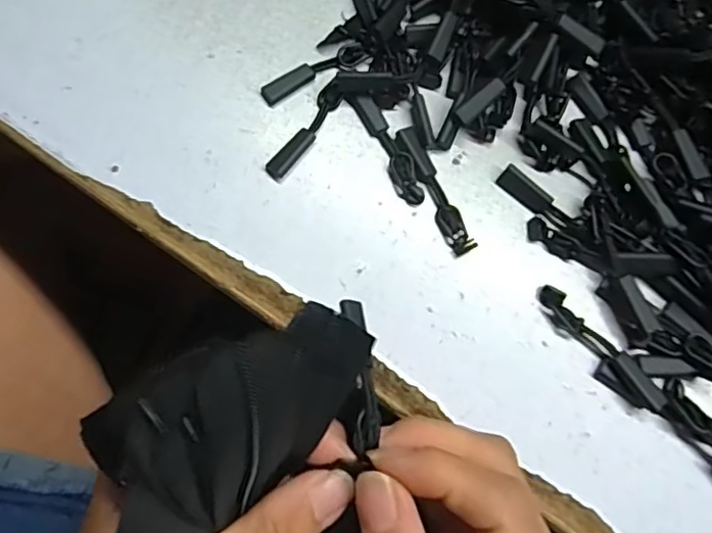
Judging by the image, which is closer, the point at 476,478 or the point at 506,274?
the point at 476,478

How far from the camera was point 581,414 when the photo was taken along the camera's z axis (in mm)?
249

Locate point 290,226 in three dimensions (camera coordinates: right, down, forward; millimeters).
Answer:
(-27, -17, 250)

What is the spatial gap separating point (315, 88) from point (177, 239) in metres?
0.09

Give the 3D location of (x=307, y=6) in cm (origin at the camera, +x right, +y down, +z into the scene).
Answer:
(-2.2, -12.0, 26.7)

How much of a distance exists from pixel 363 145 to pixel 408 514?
0.14 m

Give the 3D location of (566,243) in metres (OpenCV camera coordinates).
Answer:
(0.086, -0.010, 0.253)

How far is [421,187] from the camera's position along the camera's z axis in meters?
0.25

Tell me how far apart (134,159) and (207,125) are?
0.03 metres

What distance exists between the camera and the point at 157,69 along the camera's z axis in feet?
0.84

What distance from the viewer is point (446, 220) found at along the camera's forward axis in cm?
25.2

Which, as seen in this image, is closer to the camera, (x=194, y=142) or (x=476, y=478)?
(x=476, y=478)

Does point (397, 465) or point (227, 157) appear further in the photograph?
point (227, 157)

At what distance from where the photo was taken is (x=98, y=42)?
255 millimetres

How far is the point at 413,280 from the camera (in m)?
0.25

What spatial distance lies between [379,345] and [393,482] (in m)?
0.06

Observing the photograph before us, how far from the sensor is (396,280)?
250mm

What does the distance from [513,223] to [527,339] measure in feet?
0.16

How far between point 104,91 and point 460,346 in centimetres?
18.4

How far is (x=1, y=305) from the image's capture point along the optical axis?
0.39 meters

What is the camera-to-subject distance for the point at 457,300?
0.25 metres
